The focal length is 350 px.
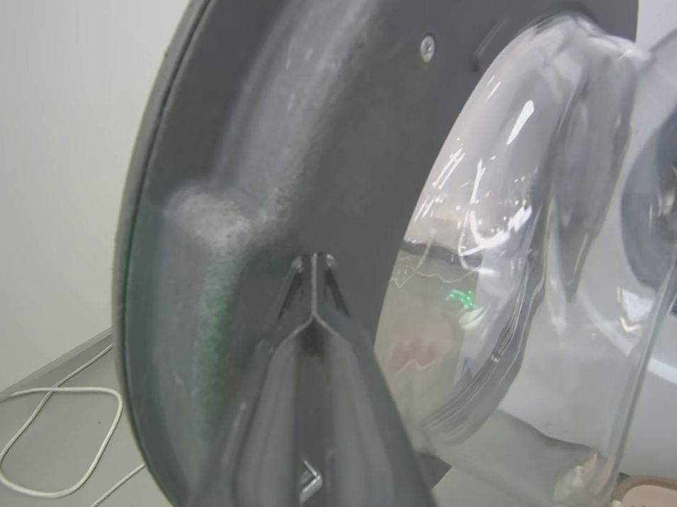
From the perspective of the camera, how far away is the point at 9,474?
23.86 inches

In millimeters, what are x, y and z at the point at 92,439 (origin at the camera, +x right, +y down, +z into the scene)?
(-498, 378, 671)

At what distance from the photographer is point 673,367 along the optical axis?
1.535 feet

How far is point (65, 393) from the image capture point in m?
0.76

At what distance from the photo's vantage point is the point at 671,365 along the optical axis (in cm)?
46.8

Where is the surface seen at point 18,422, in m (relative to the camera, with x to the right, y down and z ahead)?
(-0.698, 0.372, 0.702)

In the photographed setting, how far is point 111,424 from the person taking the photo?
696 mm

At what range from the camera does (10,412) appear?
0.72 meters

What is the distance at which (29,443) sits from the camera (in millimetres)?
659

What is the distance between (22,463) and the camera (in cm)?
62.5

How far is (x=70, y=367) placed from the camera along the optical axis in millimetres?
809
